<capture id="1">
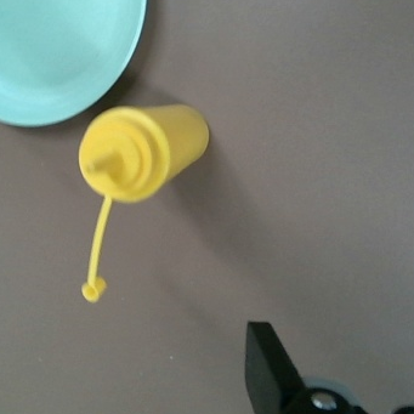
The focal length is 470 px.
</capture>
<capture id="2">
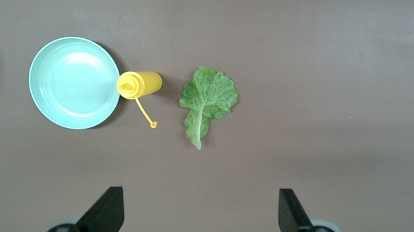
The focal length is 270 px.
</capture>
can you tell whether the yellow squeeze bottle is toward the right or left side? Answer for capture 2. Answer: left
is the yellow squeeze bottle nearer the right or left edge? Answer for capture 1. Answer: left
